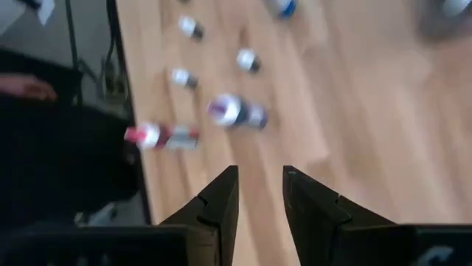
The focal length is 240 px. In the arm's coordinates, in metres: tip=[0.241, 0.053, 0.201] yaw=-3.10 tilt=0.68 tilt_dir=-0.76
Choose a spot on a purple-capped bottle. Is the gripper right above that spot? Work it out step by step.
Purple-capped bottle: at (236, 111)
Going straight down, the gripper lands at: (332, 166)
Offset right in the picture ≈ -0.079 m
Offset up in the picture ≈ 0.057 m
Picture right, in the arm's axes = (cos(yaw), sin(yaw)) = (cos(-3.10), sin(-3.10)) = (-0.999, -0.042)
Picture up, in the arm's axes = (-sin(yaw), cos(yaw)) = (0.042, -0.999)
Move = offset right × picture right + offset up × picture up = -0.079 × (-0.999, -0.042) + 0.057 × (0.042, -0.999) = (0.081, -0.054) m
Target = tip + move = (0.241, 0.053) + (0.081, -0.054) = (0.322, -0.001) m
Length of the move = √(0.081² + (-0.054)²) = 0.097 m
Lined up (within 0.02 m)? 0.097 ≥ 0.02, so no
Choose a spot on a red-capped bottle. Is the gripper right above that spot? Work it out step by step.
Red-capped bottle: at (158, 137)
Going straight down, the gripper lands at: (332, 166)
Offset right in the picture ≈ -0.198 m
Offset up in the picture ≈ 0.036 m
Picture right, in the arm's axes = (cos(yaw), sin(yaw)) = (cos(-3.10), sin(-3.10)) = (-0.999, -0.042)
Picture up, in the arm's axes = (-sin(yaw), cos(yaw)) = (0.042, -0.999)
Move = offset right × picture right + offset up × picture up = -0.198 × (-0.999, -0.042) + 0.036 × (0.042, -0.999) = (0.199, -0.028) m
Target = tip + move = (0.241, 0.053) + (0.199, -0.028) = (0.440, 0.025) m
Length of the move = √(0.199² + (-0.028)²) = 0.201 m
Lined up (within 0.02 m)? 0.201 ≥ 0.02, so no
